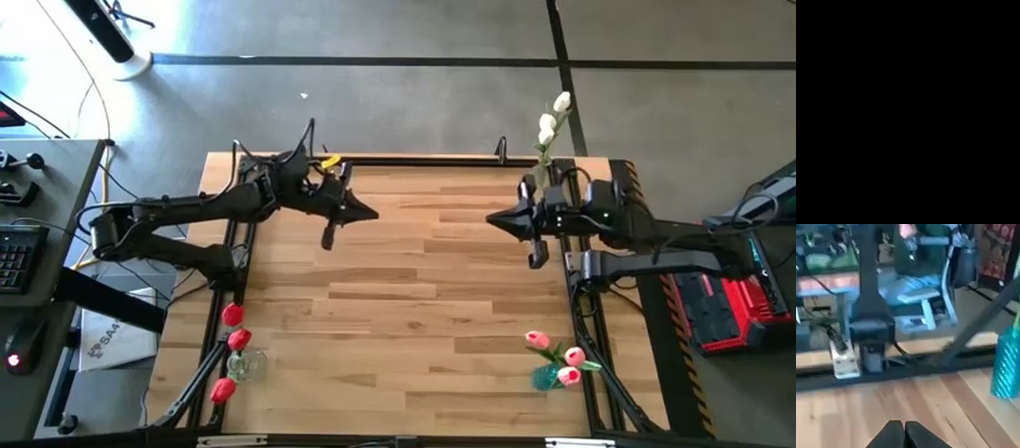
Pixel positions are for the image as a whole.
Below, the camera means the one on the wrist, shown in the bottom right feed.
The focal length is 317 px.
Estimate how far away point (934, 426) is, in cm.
53.5
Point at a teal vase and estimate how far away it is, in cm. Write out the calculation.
Pixel: (1011, 365)
Edges: (1005, 399), (1017, 328)
Size in pixels = sqrt((1017 - 1005)^2 + (399 - 328)^2) = 72 px
Physical size ≈ 13.5 cm
Distance = focal length * physical size / size in pixels = 317 * 13.5 / 72 = 59.4 cm
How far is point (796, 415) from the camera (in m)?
0.584
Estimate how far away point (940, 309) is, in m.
2.037
